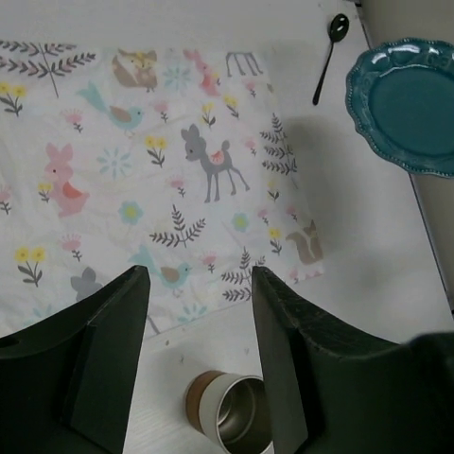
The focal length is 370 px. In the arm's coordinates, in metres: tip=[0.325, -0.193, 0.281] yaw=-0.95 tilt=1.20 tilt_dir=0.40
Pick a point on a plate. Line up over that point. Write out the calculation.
Plate: at (425, 99)
Where the gripper would land: (80, 307)
Error right in the image ≈ 0.354 m
Error up in the image ≈ 0.249 m
Image right, in the arm's axes = (cos(yaw), sin(yaw)) = (cos(-0.95), sin(-0.95)) = (0.582, -0.813)
Image up, in the arm's axes = (-sin(yaw), cos(yaw)) = (0.813, 0.582)
Move = error right × image right + error up × image up = 0.354 × (0.582, -0.813) + 0.249 × (0.813, 0.582) = (0.408, -0.143) m
Target = tip + move = (0.325, -0.193) + (0.408, -0.143) = (0.733, -0.336) m
Length of the move = √(0.408² + (-0.143)²) = 0.432 m
Lined up already (within 0.02 m)? 0.432 ≥ 0.02, so no
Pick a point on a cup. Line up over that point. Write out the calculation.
Cup: at (213, 413)
Where the gripper would land: (80, 307)
Error right in the image ≈ 0.119 m
Error up in the image ≈ -0.100 m
Image right, in the arm's axes = (cos(yaw), sin(yaw)) = (cos(-0.95), sin(-0.95)) = (0.582, -0.813)
Image up, in the arm's axes = (-sin(yaw), cos(yaw)) = (0.813, 0.582)
Move = error right × image right + error up × image up = 0.119 × (0.582, -0.813) + (-0.100) × (0.813, 0.582) = (-0.012, -0.155) m
Target = tip + move = (0.325, -0.193) + (-0.012, -0.155) = (0.313, -0.348) m
Length of the move = √((-0.012)² + (-0.155)²) = 0.155 m
Lined up already (within 0.02 m)? 0.155 ≥ 0.02, so no
